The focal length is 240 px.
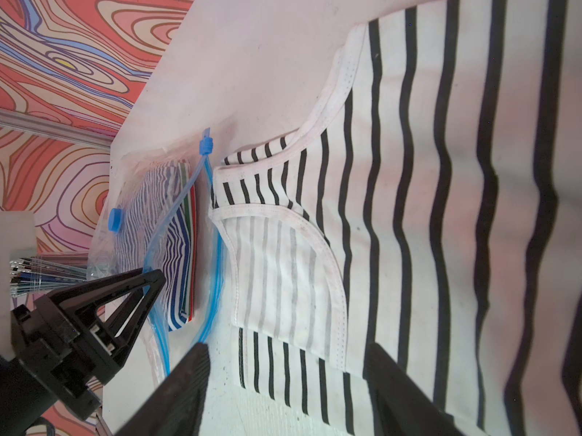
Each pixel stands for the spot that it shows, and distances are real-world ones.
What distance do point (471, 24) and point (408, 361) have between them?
16.8 centimetres

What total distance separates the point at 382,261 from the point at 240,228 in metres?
0.147

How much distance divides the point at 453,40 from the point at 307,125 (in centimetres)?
10.1

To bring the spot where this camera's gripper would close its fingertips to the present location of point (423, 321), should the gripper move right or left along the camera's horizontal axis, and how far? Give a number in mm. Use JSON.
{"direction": "right", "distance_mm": 72}

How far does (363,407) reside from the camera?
0.152m

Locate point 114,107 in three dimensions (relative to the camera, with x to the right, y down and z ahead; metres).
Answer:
(-0.466, -0.271, 0.634)

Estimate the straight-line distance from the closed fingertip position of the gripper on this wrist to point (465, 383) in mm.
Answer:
89

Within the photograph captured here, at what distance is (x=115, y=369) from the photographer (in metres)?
0.198

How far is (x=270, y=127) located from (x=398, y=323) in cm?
18.7

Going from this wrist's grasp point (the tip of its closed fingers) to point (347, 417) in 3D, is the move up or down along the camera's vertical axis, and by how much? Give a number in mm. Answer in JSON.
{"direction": "down", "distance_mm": 70}

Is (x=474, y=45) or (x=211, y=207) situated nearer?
(x=474, y=45)

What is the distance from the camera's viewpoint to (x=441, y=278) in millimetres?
128

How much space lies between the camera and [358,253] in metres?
0.160

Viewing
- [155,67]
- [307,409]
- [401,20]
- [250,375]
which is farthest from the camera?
[155,67]

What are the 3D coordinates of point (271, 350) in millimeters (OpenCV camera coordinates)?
(-17, 106, 209)

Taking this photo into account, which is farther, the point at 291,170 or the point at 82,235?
the point at 82,235

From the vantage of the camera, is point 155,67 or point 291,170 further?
point 155,67

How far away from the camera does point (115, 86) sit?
568mm

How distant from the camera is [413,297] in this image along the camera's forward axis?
0.137 metres

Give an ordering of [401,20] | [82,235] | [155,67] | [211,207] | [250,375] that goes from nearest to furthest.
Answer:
[401,20]
[250,375]
[211,207]
[155,67]
[82,235]

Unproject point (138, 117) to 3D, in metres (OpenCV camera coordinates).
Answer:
(-0.356, -0.219, 0.564)

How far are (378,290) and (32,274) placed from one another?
68.9 cm

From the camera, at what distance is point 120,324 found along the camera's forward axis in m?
0.232

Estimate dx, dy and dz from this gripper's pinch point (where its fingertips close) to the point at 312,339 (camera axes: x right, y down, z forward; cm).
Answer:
(1.7, 3.3, 8.5)

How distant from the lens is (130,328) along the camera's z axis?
0.222m

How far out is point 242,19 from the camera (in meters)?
0.289

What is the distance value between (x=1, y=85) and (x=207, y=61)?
0.579 meters
